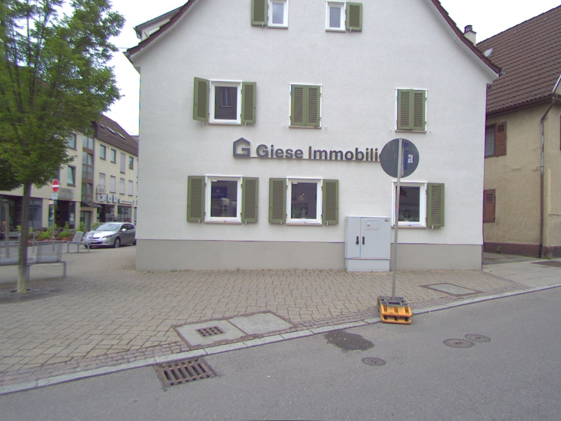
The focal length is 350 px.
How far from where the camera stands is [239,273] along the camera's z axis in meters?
8.62

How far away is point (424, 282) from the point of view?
7555 millimetres

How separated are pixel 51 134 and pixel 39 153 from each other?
1.52 feet

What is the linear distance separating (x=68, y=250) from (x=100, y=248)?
4.43 feet

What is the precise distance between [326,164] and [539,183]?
9368 millimetres

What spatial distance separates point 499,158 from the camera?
47.4ft

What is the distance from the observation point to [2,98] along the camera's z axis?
6.05 m

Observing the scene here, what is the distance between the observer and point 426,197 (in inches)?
373

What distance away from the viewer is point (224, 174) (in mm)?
9369

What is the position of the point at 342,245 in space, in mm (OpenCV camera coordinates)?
(1693, 914, 9432)

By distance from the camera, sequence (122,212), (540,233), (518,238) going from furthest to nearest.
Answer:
(122,212) → (518,238) → (540,233)

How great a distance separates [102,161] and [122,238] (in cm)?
1935

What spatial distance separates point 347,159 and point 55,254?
7.55 meters

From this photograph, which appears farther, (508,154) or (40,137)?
(508,154)

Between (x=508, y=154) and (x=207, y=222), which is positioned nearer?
(x=207, y=222)

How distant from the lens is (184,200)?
30.5ft

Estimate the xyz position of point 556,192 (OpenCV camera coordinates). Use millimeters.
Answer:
(10852, -693, 13408)

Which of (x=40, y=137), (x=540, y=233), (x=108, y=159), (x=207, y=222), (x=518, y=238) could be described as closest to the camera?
(x=40, y=137)

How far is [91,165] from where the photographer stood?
34754 millimetres

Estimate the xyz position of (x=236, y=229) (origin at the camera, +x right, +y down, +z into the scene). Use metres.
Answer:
(-1.20, 0.50, 9.34)

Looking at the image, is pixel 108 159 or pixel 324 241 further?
pixel 108 159

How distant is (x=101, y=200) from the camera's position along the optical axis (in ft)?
120

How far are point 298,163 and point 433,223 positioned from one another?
4067 millimetres
